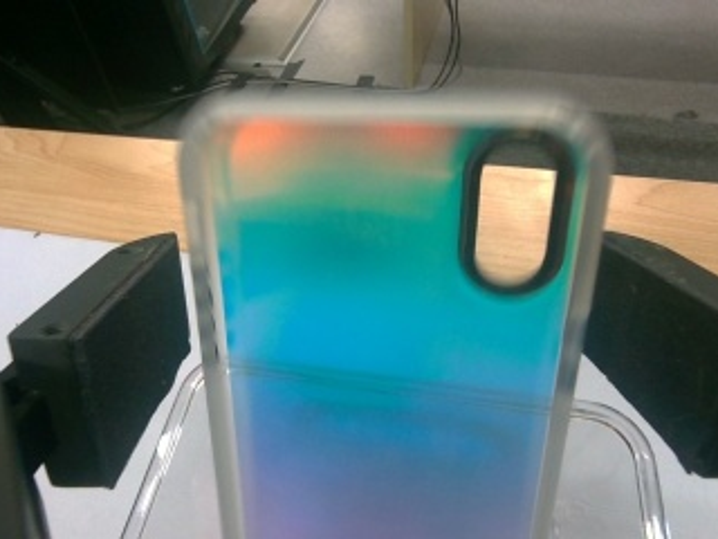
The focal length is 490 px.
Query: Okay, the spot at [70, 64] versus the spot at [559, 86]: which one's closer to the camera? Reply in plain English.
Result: The spot at [70, 64].
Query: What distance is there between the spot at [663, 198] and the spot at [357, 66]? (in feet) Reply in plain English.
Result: That's roughly 5.0 feet.
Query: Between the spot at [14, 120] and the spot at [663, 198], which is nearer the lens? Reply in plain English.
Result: The closer one is the spot at [663, 198].
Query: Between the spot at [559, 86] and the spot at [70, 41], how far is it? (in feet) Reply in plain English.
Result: About 4.5 feet apart.
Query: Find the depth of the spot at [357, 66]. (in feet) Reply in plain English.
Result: It's about 5.3 feet away.
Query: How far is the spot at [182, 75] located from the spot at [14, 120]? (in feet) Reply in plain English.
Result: Looks like 1.5 feet.
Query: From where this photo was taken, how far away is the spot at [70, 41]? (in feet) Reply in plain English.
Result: It's 4.0 feet away.
